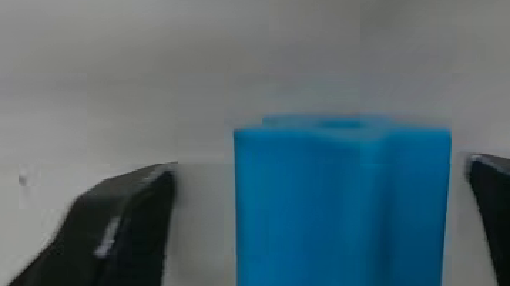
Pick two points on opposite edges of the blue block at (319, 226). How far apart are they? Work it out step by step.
Real size ~ 3.3 cm
Edge pixels: (236, 225), (443, 229)
Size in pixels = sqrt((443 - 236)**2 + (229 - 225)**2) = 207 px
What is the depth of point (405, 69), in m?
0.099
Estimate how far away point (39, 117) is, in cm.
10.0
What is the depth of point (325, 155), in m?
0.082
